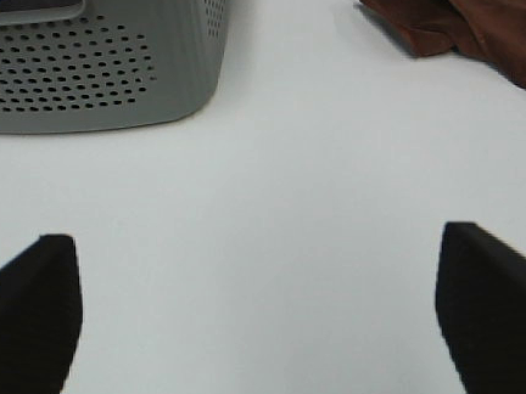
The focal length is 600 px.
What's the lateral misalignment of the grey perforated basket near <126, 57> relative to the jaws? About 3.2 inches left, I think.
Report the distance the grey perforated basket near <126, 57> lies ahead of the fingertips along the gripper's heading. 11.7 inches more.
